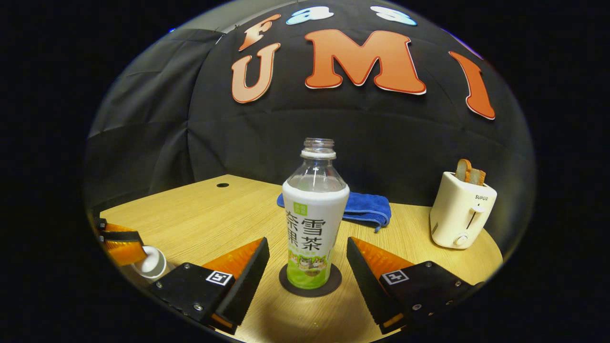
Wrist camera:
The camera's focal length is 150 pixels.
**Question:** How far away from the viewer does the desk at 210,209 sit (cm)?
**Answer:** The depth is 39.6 cm.

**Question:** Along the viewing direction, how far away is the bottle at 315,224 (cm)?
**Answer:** 11.5 cm or so.

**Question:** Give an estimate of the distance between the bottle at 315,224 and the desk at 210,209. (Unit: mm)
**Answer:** My estimate is 420 mm.

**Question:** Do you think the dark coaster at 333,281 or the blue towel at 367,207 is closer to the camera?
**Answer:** Closer: the dark coaster

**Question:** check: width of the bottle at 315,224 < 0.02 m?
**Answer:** No.

